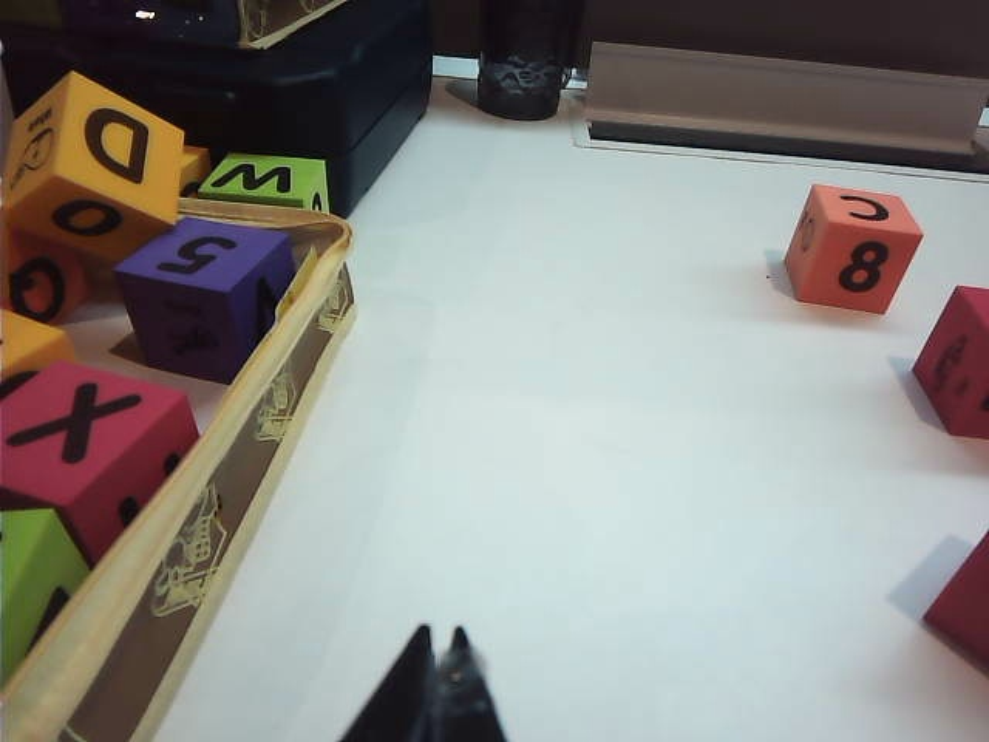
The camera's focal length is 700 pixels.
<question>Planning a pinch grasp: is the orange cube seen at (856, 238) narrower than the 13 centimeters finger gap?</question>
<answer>yes</answer>
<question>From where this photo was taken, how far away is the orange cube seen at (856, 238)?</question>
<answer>37.8 centimeters</answer>
